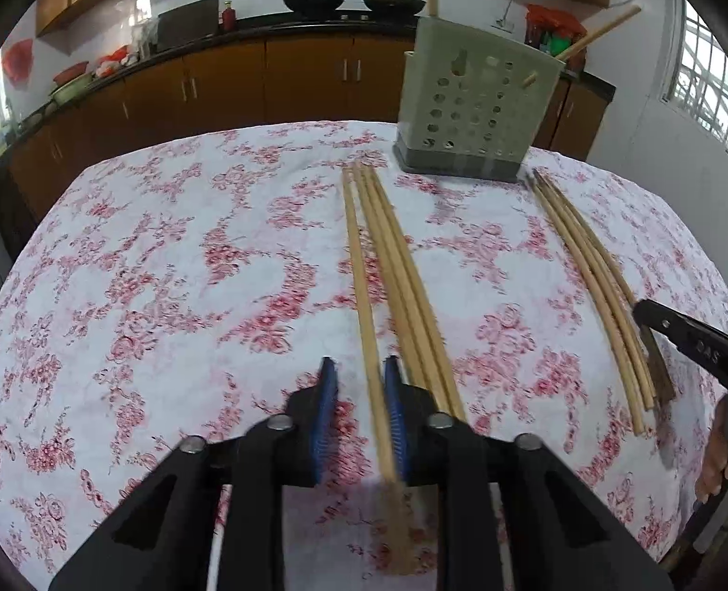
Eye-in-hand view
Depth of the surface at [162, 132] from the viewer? 105.3 cm
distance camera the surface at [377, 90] 110.1 cm
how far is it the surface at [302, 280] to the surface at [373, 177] 12.1 cm
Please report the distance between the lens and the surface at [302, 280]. 16.3 cm
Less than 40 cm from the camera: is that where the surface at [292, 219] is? yes
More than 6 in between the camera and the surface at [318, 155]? yes
